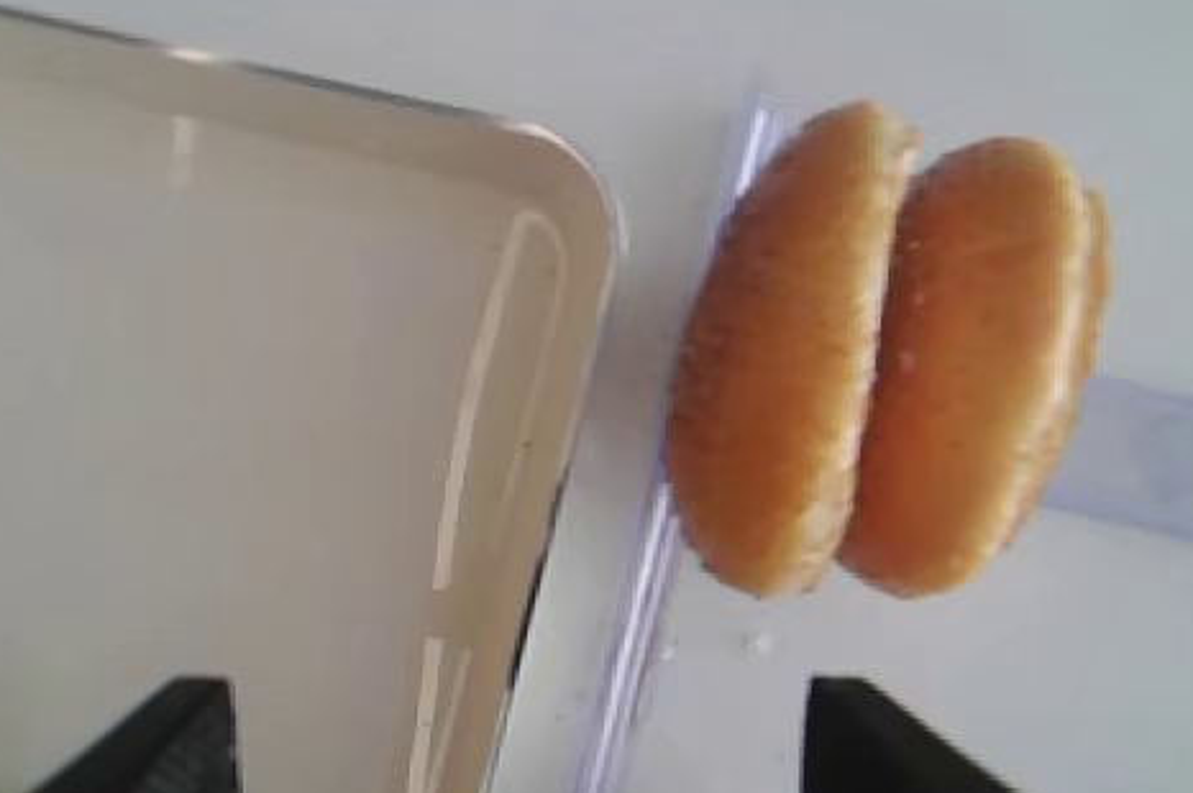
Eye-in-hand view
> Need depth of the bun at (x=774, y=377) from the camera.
8.0 in
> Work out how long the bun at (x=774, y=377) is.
3.3 in
